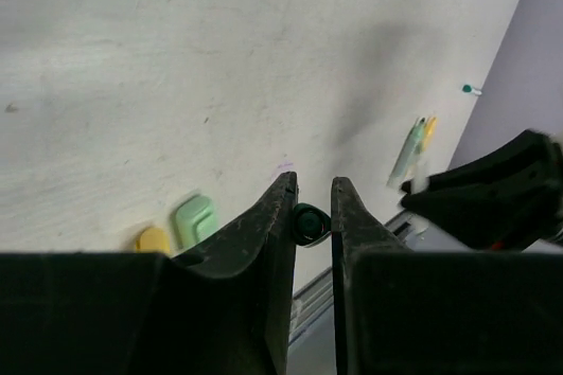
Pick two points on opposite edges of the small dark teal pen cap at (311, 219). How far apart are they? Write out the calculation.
Real span ≈ 1.2 cm
Endpoints: (311, 206), (311, 245)
Span in pixels = 245 − 206 = 39 px
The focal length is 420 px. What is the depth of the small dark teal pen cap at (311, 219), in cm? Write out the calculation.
Distance from the camera = focal length × real span ÷ span in pixels = 420 × 1.2 ÷ 39 = 12.9 cm
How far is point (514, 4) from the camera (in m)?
0.713
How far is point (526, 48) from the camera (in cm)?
76.5
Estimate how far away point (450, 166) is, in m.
0.892
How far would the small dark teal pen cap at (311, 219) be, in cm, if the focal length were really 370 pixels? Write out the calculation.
Distance from the camera = focal length × real span ÷ span in pixels = 370 × 1.2 ÷ 39 = 11.4 cm
